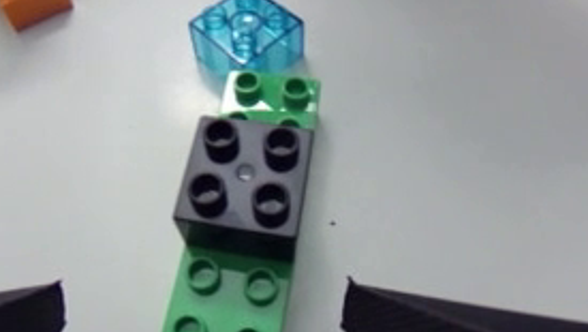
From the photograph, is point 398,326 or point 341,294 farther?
point 341,294

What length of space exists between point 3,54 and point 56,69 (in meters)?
0.035

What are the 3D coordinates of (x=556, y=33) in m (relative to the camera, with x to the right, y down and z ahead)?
(0.129, -0.062, 0.204)

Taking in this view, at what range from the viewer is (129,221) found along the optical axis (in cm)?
15.4

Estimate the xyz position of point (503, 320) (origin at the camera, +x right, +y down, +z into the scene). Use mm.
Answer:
(34, 24, 69)

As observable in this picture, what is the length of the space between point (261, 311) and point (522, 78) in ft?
0.480

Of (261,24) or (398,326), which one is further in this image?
(261,24)

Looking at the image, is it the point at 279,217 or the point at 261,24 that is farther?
the point at 261,24

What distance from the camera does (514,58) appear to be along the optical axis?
19.4cm

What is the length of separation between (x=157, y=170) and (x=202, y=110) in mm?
29

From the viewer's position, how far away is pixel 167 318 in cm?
11.9

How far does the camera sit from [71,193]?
0.159 metres

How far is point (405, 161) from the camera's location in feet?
0.554

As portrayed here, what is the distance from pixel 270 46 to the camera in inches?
6.62

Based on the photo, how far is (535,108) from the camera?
7.18 inches

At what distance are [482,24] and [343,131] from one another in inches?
3.57

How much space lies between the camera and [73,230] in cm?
15.2
